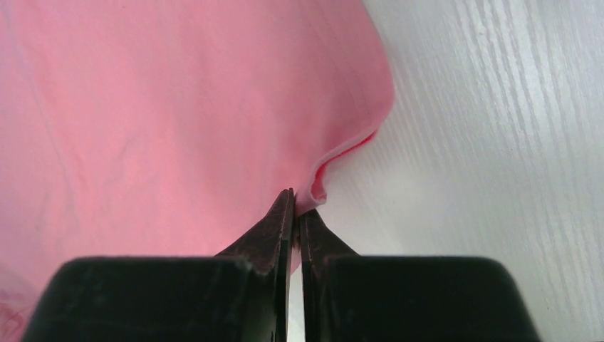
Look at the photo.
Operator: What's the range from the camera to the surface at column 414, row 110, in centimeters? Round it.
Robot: Somewhere near 15 cm.
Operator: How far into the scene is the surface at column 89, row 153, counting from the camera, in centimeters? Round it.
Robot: Roughly 23 cm from the viewpoint.
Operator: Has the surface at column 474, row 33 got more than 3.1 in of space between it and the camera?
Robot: Yes.
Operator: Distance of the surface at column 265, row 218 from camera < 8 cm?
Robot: No.
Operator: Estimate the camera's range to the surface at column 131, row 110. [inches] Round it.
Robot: 8 in or so.
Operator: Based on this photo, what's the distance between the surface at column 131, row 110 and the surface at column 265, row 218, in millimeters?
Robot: Close to 147 mm.
